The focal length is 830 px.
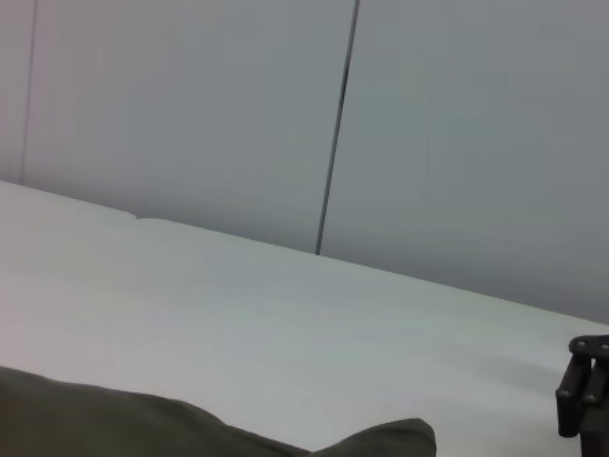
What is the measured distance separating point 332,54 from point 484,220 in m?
0.234

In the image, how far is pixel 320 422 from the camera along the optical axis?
1.666 ft

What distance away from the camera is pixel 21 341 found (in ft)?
1.838

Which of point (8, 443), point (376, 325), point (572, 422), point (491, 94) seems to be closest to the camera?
point (8, 443)

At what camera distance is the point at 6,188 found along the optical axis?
3.166ft

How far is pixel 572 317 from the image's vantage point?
0.808 meters

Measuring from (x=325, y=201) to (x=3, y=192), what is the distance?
14.44 inches

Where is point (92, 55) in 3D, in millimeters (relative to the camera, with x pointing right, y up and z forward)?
(-242, 198, 952)

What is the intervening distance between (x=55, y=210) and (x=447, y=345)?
46.6cm

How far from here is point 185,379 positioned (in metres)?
0.538

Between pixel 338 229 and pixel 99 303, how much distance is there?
1.069 ft

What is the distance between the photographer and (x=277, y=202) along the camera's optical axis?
0.919m

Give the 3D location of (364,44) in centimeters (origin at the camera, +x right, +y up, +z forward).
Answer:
(6.2, 19.0, 86.0)

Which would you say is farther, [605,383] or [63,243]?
[63,243]

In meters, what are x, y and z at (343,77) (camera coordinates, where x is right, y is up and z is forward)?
(0.041, 0.159, 0.872)

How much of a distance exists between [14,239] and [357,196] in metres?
0.347

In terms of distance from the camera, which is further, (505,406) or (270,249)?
(270,249)

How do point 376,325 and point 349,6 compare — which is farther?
point 349,6

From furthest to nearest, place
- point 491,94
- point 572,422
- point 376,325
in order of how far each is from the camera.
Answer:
point 491,94
point 376,325
point 572,422

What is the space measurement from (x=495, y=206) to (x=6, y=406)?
60.3cm

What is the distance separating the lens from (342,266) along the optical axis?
864 mm

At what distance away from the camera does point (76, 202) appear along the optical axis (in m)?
0.962

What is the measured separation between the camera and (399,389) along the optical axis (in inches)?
22.68
